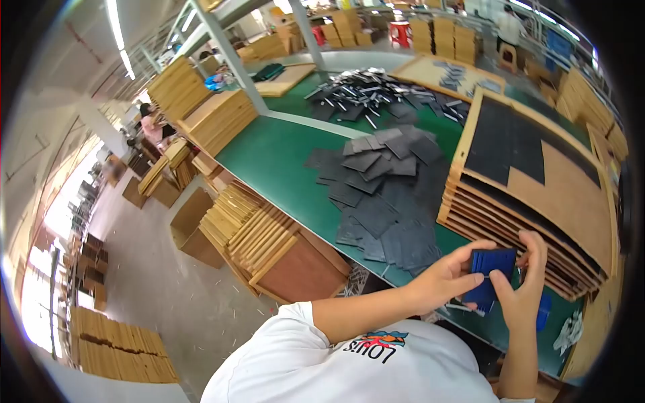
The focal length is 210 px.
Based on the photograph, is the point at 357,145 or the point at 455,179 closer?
the point at 455,179

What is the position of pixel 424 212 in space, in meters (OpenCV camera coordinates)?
(0.229, 0.012, 0.407)

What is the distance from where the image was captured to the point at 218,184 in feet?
4.888

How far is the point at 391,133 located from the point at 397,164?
134mm

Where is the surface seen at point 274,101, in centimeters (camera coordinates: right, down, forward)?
(-21.3, -50.2, 88.2)

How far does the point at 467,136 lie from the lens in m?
0.262

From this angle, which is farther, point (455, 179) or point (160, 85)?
point (160, 85)

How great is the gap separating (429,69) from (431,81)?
132mm

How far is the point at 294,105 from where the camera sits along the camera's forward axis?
0.795 metres

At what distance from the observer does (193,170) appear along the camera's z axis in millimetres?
2059

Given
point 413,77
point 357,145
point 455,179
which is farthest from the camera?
point 413,77

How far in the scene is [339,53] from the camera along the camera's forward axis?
1.049 metres

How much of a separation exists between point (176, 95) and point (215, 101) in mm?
299

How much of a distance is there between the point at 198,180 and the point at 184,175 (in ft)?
0.697

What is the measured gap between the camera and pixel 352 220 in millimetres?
456

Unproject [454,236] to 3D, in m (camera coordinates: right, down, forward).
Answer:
(0.284, 0.062, 0.361)

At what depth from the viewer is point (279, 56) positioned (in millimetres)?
2075

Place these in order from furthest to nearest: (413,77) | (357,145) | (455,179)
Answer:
(413,77) → (357,145) → (455,179)

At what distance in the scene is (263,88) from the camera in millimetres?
1027

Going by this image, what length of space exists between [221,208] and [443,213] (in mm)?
974

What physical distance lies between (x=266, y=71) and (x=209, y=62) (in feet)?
4.234

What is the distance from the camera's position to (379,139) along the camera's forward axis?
54.0 cm

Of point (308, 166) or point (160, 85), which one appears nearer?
point (308, 166)
